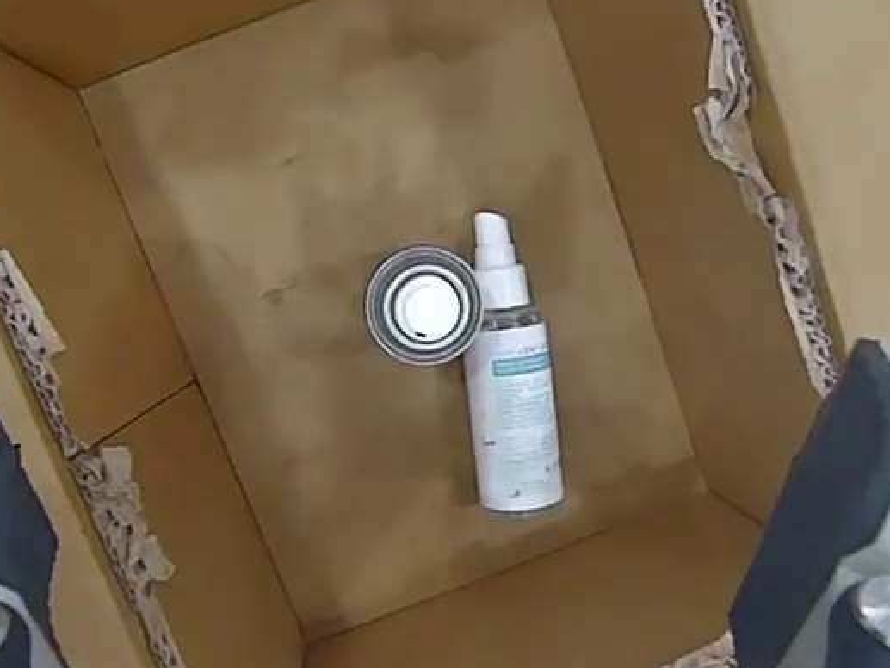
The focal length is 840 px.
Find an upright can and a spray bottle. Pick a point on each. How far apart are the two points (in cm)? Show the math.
Upright can: pixel (419, 307), depth: about 36.0 cm
Spray bottle: pixel (517, 400), depth: about 36.3 cm
Gap across the image: about 5.8 cm
Depth gap = 36.3 - 36.0 = 0.3 cm
Straight-line distance = sqrt(gap across the image^2 + depth gap^2) = sqrt(5.8^2 + 0.3^2) = 5.8 cm
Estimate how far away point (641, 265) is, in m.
0.401
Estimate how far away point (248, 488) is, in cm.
40.0
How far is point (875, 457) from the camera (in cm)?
8.3
